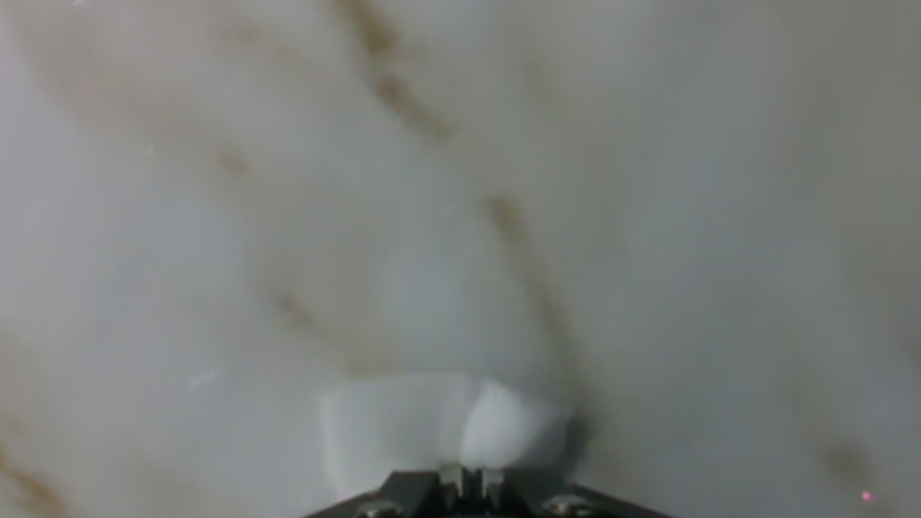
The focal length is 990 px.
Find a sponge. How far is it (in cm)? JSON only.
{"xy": [440, 427], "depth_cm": 26.3}
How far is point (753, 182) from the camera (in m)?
0.266
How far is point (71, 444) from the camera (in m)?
0.276
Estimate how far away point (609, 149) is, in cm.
26.8
